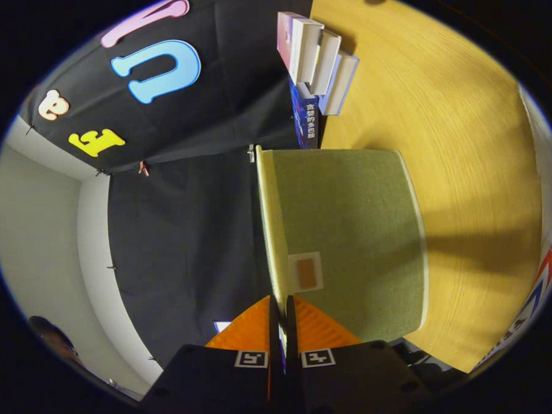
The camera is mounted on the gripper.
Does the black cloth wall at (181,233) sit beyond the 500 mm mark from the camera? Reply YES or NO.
YES

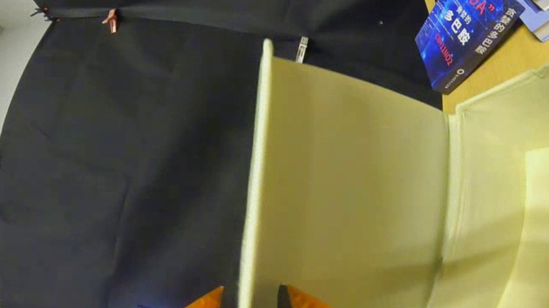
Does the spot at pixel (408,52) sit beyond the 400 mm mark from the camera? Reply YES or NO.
YES

